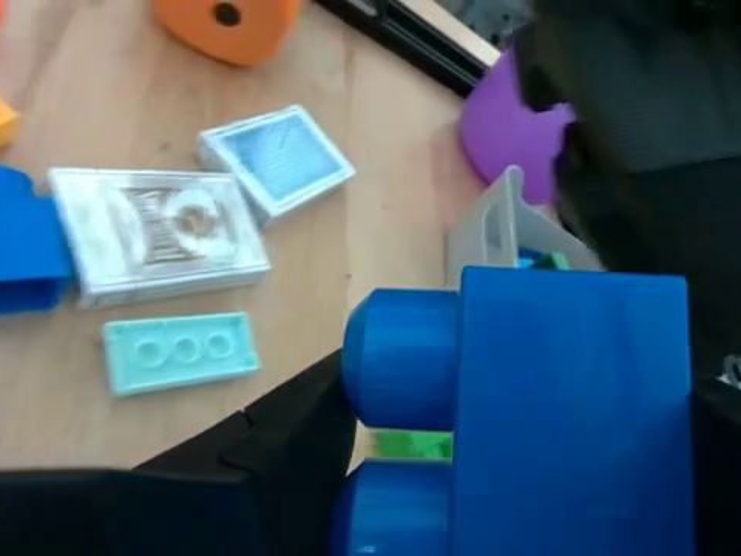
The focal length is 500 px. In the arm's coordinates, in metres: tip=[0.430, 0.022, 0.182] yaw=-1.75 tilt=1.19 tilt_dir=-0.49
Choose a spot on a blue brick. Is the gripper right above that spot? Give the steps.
Blue brick: at (539, 405)
Spot straight below the gripper: (490, 364)
Offset right in the picture ≈ -0.008 m, ignoring height (the point only appears right of the landing spot because of the viewpoint)
Offset up in the picture ≈ -0.020 m
Picture right, in the arm's axes = (cos(yaw), sin(yaw)) = (cos(-1.75), sin(-1.75)) = (-0.178, -0.984)
Picture up, in the arm's axes = (-sin(yaw), cos(yaw)) = (0.984, -0.178)
Move = offset right × picture right + offset up × picture up = -0.008 × (-0.178, -0.984) + (-0.020) × (0.984, -0.178) = (-0.018, 0.011) m
New position = tip + move = (0.430, 0.022) + (-0.018, 0.011) = (0.412, 0.033) m
Distance to move = √((-0.018)² + 0.011²) = 0.021 m
Lined up (within 0.02 m)? 0.021 ≥ 0.02, so no
